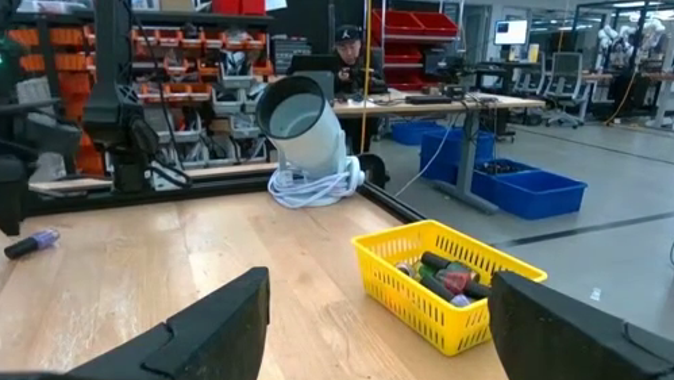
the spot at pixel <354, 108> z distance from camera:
2.29 metres
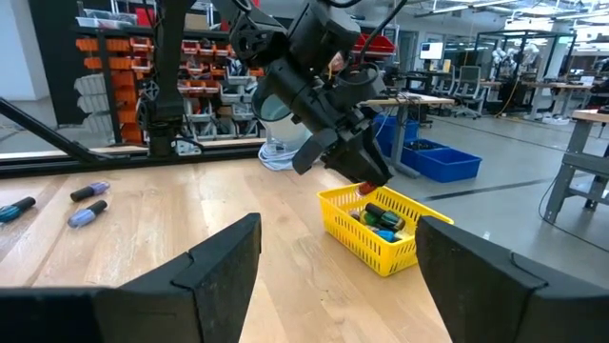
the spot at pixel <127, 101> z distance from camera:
2.25 metres
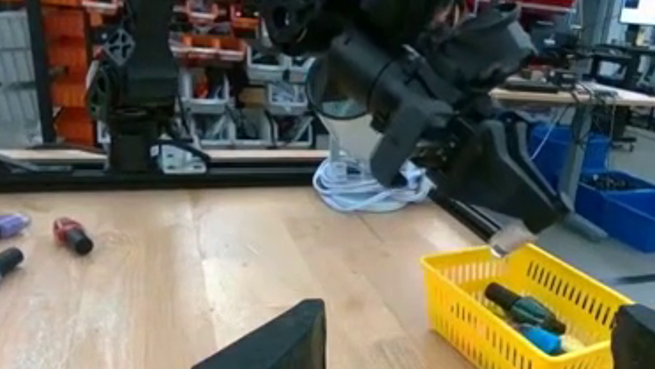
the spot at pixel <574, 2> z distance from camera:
4.57 metres
